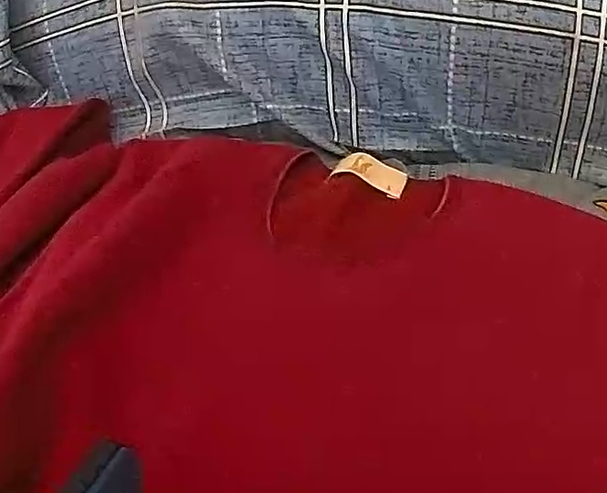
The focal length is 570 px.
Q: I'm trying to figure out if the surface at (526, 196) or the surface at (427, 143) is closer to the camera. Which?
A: surface at (526, 196)
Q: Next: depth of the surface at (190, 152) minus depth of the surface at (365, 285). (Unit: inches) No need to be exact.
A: 4
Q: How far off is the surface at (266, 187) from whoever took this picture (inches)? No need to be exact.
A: 12
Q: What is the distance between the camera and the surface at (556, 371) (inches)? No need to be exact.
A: 8
